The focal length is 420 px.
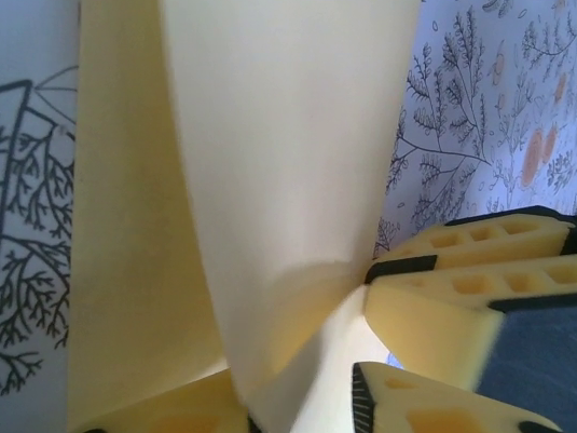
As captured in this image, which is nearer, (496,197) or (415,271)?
(415,271)

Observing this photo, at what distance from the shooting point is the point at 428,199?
0.166 metres

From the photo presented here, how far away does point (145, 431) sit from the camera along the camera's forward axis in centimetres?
6.5

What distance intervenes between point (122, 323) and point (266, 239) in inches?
1.42

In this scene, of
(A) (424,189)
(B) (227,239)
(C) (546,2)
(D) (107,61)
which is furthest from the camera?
(C) (546,2)

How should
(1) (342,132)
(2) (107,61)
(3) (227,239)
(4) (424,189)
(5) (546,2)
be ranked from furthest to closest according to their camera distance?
1. (5) (546,2)
2. (4) (424,189)
3. (1) (342,132)
4. (3) (227,239)
5. (2) (107,61)

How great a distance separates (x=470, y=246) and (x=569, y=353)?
44mm

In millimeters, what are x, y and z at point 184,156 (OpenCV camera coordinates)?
(-20, -11, 81)

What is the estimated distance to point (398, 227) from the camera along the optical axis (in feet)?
0.502

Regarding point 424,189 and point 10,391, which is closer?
point 10,391

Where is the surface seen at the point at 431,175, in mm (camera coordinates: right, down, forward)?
(56, -16, 164)

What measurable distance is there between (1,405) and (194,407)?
0.030m

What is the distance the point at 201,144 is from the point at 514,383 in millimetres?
93

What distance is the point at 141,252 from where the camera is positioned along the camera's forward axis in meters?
0.080

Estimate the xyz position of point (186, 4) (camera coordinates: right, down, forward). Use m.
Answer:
(-0.018, -0.037, 0.074)

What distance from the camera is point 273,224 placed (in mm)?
101

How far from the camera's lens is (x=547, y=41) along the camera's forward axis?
0.231 metres

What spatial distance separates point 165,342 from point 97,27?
0.060 metres

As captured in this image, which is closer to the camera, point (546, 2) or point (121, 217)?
point (121, 217)

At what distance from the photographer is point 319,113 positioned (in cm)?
10.6

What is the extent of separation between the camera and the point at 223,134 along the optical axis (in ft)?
0.282

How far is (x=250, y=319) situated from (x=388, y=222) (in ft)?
0.223

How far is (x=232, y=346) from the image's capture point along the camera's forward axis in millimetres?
95
